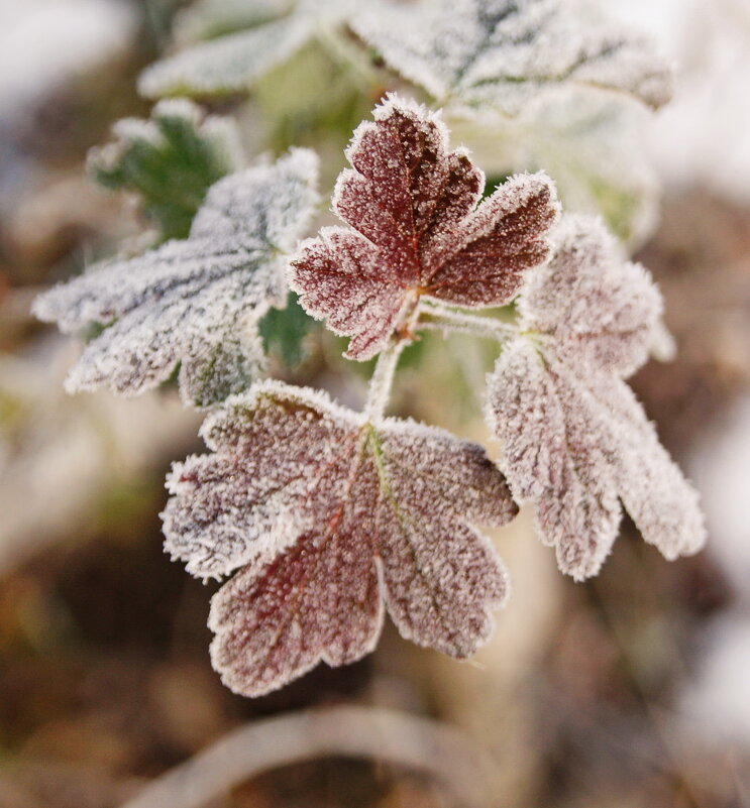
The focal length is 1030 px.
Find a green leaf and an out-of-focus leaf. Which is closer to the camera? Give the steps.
Green leaf: at (169, 161), depth ≈ 12.6 cm
Out-of-focus leaf: at (194, 291), depth ≈ 9.8 cm
Depths: 9.8 < 12.6
Closer: out-of-focus leaf
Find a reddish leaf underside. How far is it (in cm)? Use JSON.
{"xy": [333, 534], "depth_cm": 9.7}
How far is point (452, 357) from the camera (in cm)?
13.5
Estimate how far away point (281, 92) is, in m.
0.158
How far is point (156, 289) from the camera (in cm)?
9.9
